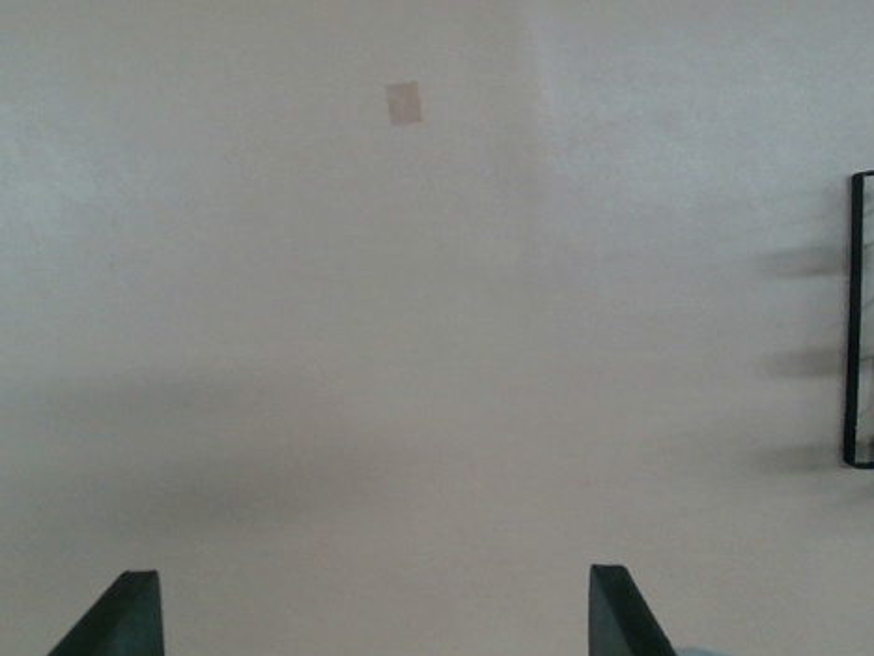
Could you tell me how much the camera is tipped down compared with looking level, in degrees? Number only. 84
